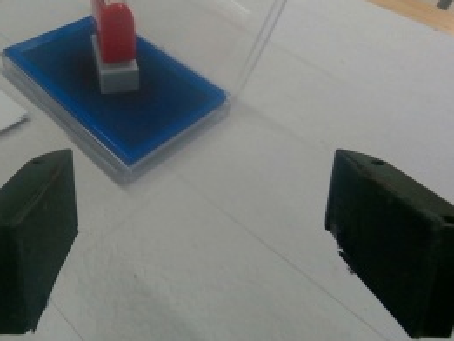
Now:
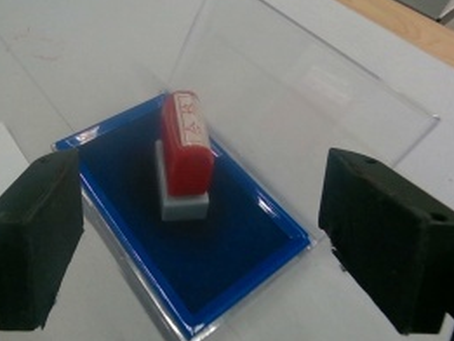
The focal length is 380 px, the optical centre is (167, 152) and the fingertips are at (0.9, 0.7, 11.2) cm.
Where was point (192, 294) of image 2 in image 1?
[130, 137]
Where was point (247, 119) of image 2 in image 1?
[171, 28]
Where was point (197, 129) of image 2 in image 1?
out of view
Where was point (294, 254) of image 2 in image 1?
[214, 108]
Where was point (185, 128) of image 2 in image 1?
out of view
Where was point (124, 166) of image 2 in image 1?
[66, 62]
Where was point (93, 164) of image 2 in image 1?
[38, 62]
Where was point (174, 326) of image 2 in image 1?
[117, 158]
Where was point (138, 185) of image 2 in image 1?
[79, 73]
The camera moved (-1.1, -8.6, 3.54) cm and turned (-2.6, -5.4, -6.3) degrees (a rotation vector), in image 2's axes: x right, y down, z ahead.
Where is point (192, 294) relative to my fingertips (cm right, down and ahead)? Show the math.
Same point in image 1: (130, 137)
Lens distortion: small
Corrected for the turn = (130, 137) rotated by (2.6, 5.4, 6.3) degrees = (169, 118)
Shift in y = 118 - 294 = -176 px
Pixels from centre = 118 - 152 = -34 px
Depth = (focal length * move down - pixels from centre * move ahead) / shift = (380 * (-8.6) - (-34) * 3.54) / (-176) = (-3268 - (-120.36)) / (-176) = -3147.64 / (-176) = 17.9 cm
Right of the camera = (x - centre x) * depth / focal length = (192 - 167) * 17.9 / 380 = 1.2 cm
Down from the camera = (y - centre y) * depth / focal length = (294 - 152) * 17.9 / 380 = 6.7 cm
From the fingertips = (right, down, depth) - fingertips = (1.2, 6.7, 17.9) - (0.9, 0.7, 11.2) = (0.3, 6.0, 6.7) cm
If I closed now, would that point be between the fingertips? no
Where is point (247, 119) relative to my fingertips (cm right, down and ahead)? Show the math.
Same point in image 1: (171, 28)
Lens distortion: small
Corrected for the turn = (171, 28) rotated by (2.6, 5.4, 6.3) degrees = (222, 11)
Shift in y = 11 - 119 = -108 px
Pixels from centre = 11 - 152 = -141 px
Depth = (focal length * move down - pixels from centre * move ahead) / shift = (380 * (-8.6) - (-141) * 3.54) / (-108) = (-3268 - (-499.14)) / (-108) = -2768.86 / (-108) = 25.6 cm
Right of the camera = (x - centre x) * depth / focal length = (247 - 167) * 25.6 / 380 = 5.4 cm
Down from the camera = (y - centre y) * depth / focal length = (119 - 152) * 25.6 / 380 = -2.2 cm
From the fingertips = (right, down, depth) - fingertips = (5.4, -2.2, 25.6) - (0.9, 0.7, 11.2) = (4.5, -2.9, 14.4) cm
If I closed now, would that point be between the fingertips? no
